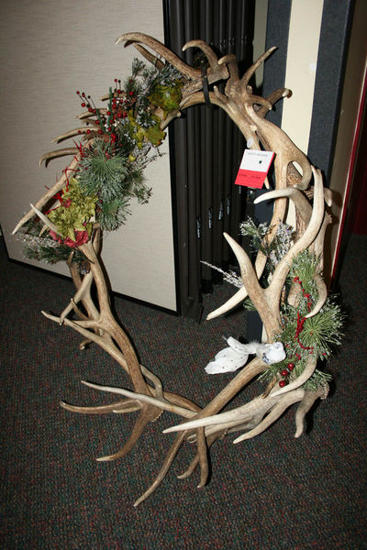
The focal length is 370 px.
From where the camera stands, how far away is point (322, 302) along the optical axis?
1073 mm

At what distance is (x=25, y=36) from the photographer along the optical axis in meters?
2.16

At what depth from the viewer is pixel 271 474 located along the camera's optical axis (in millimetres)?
1581

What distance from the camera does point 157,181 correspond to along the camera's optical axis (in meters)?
2.13

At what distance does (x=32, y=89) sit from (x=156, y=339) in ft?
5.81

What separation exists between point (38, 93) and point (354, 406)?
2578 millimetres

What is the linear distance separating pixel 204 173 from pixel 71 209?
1.19 metres

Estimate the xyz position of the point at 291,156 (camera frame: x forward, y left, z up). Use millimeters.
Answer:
(1192, -350, 385)

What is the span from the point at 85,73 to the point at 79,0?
33 cm

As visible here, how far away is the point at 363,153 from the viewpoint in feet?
9.50

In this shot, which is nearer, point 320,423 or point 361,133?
point 320,423

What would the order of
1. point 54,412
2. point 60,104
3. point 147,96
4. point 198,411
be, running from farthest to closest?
point 60,104 → point 54,412 → point 198,411 → point 147,96

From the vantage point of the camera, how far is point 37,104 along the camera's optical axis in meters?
2.37

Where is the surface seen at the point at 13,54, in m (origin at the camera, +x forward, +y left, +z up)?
(2.27, 1.05, 1.36)

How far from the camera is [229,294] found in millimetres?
2787

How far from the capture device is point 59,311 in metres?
2.70

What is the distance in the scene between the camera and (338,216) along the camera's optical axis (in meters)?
1.84

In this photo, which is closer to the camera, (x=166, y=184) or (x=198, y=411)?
(x=198, y=411)

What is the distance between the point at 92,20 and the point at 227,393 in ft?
6.35

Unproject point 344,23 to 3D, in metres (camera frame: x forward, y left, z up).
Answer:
(1.21, -0.53, 0.83)

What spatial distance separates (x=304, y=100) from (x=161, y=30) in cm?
83

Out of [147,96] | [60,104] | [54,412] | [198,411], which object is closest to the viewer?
[147,96]

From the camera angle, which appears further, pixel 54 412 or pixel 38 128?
pixel 38 128
